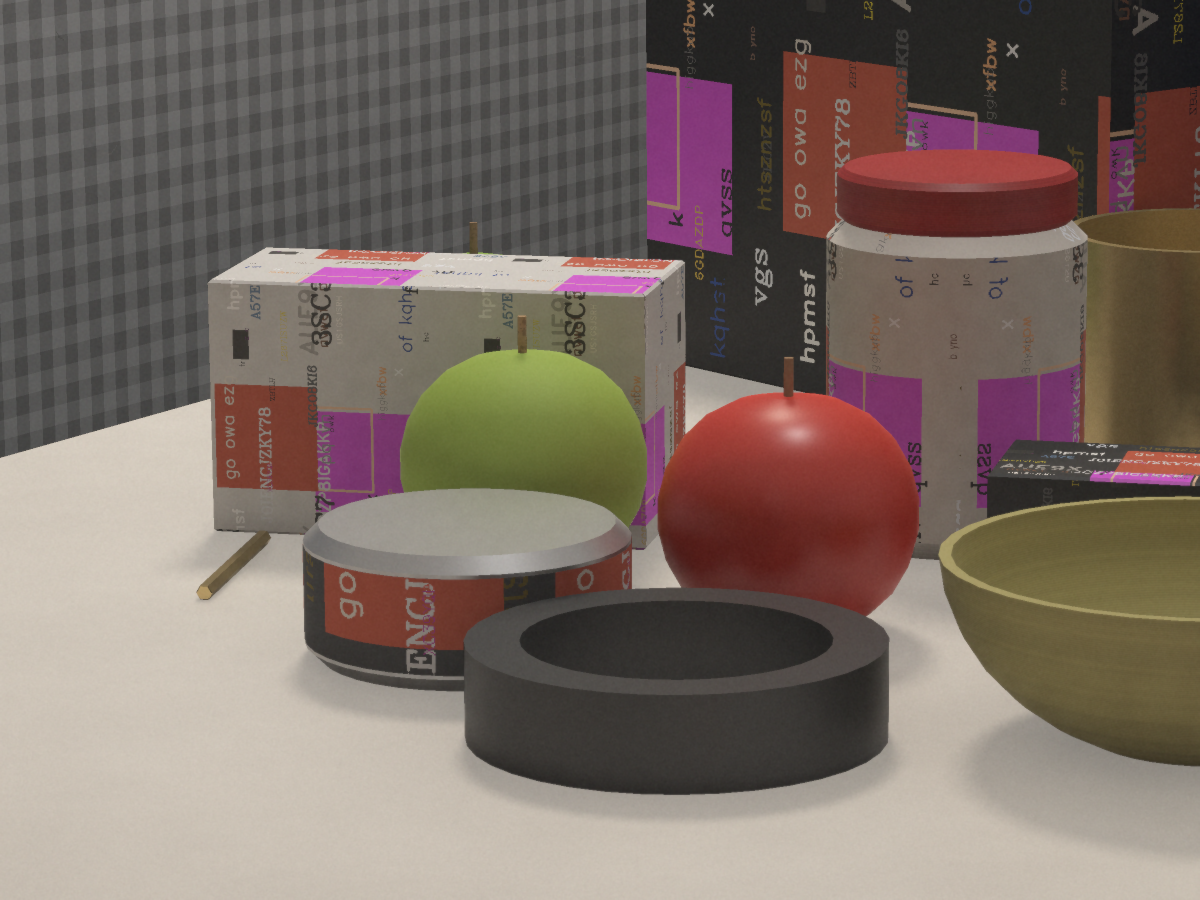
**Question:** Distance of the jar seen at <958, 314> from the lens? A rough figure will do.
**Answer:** 1.3 m

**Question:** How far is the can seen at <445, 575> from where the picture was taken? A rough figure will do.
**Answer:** 1.1 m

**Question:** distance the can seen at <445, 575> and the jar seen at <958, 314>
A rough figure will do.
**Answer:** 0.2 m

